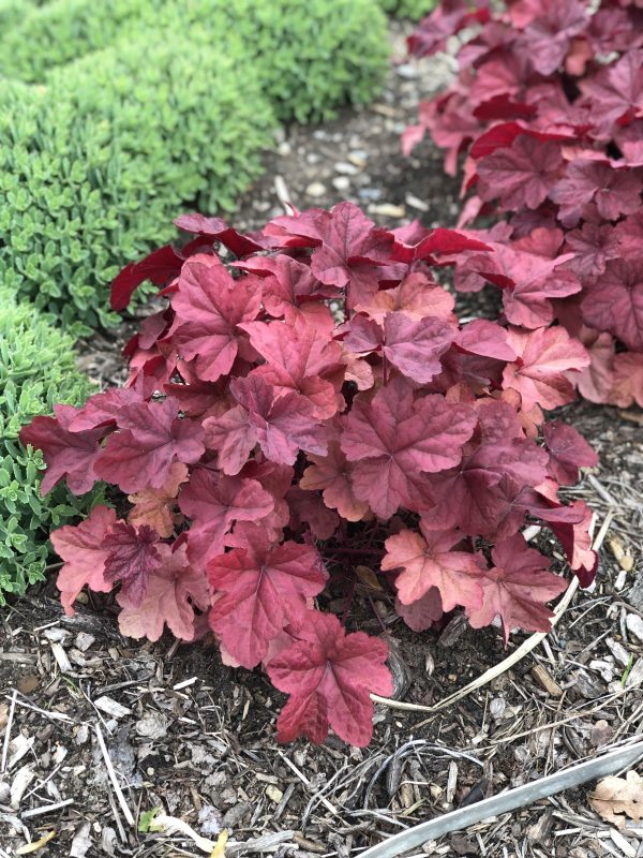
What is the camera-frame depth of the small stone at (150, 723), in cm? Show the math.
Edges: (135, 725), (168, 725)
Real span across the line of sight ≈ 2.6 cm
Span in the image = 168 − 135 = 33 px
Focal length ≈ 750 px
Distance = focal length × real span ÷ span in the image = 750 × 2.6 ÷ 33 = 59.1 cm
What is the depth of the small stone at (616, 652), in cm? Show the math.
Edges: (606, 638), (628, 665)
Real span across the line of sight ≈ 3.0 cm
Span in the image = √((628 − 606)² + (665 − 638)²) = 35 px
Distance = focal length × real span ÷ span in the image = 750 × 3.0 ÷ 35 = 64.3 cm
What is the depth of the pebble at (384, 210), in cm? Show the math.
Edges: (368, 206), (405, 213)
Real span across the line of sight ≈ 5.5 cm
Span in the image = √((405 − 368)² + (213 − 206)²) = 38 px
Distance = focal length × real span ÷ span in the image = 750 × 5.5 ÷ 38 = 108.6 cm
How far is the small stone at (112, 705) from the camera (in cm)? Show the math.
Edges: (96, 699), (125, 716)
Real span across the line of sight ≈ 2.7 cm
Span in the image = √((125 − 96)² + (716 − 699)²) = 34 px
Distance = focal length × real span ÷ span in the image = 750 × 2.7 ÷ 34 = 59.6 cm
